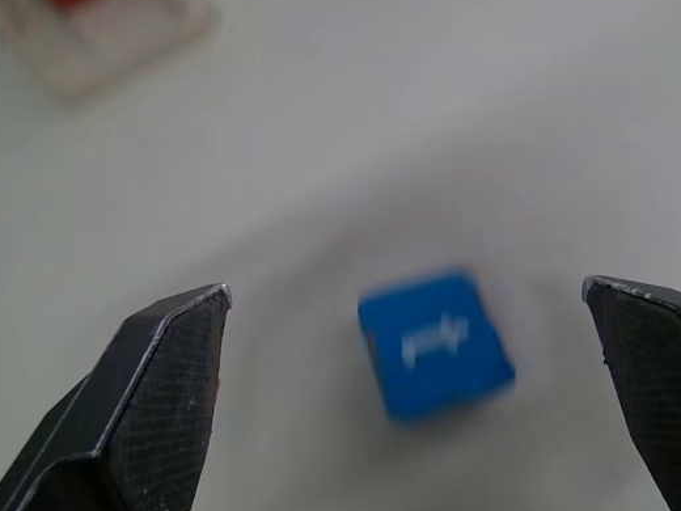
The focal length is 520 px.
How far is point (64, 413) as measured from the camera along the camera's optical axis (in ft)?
0.201

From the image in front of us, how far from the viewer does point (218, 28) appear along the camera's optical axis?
0.181 m

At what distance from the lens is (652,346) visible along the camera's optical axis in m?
0.078

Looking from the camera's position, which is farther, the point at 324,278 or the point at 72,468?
the point at 324,278

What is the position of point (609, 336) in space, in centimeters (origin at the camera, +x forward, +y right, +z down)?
(9.2, 5.0, 1.5)

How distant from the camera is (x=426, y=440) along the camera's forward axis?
11.0cm

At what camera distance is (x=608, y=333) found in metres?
0.093

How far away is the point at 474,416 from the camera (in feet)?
0.367

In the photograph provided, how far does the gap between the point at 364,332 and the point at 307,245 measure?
0.105 ft

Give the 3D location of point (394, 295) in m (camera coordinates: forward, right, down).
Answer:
(0.119, 0.013, 0.009)

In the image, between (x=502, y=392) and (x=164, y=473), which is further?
(x=502, y=392)

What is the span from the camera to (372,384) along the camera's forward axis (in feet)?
0.389

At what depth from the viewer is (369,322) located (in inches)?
4.55

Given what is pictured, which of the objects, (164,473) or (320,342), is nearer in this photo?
(164,473)

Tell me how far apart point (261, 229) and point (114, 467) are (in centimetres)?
9.1

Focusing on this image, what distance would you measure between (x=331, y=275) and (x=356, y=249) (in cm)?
1.0

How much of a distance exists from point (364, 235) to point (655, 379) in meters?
0.081

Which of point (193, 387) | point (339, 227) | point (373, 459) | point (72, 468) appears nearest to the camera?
point (72, 468)

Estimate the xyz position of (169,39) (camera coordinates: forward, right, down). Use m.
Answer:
(0.179, -0.058, -0.073)

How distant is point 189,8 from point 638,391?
7.15 inches

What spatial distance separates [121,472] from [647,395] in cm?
7.7

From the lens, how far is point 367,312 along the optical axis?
11.7cm

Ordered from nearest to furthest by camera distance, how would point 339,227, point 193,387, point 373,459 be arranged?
point 193,387, point 373,459, point 339,227
